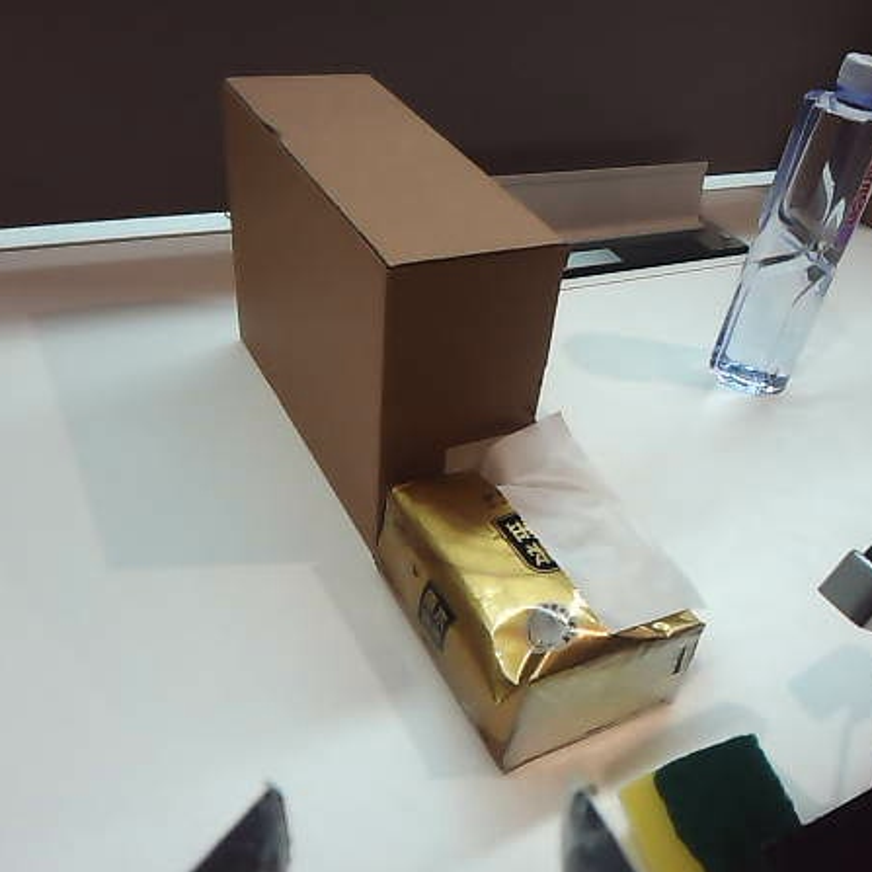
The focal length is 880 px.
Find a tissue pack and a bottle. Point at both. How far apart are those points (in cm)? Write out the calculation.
Tissue pack: pixel (537, 672), depth ≈ 36.0 cm
Bottle: pixel (843, 131), depth ≈ 55.4 cm
Difference across the image ≈ 35.3 cm
Depth difference = 55.4 − 36.0 = 19.4 cm
Straight-line distance = √(difference across the image² + depth difference²) = √(35.3² + 19.4²) = 40.3 cm
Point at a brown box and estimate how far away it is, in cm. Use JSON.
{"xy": [398, 283], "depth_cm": 37.1}
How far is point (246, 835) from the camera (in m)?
0.086
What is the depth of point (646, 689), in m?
0.410
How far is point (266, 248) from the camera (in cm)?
51.0
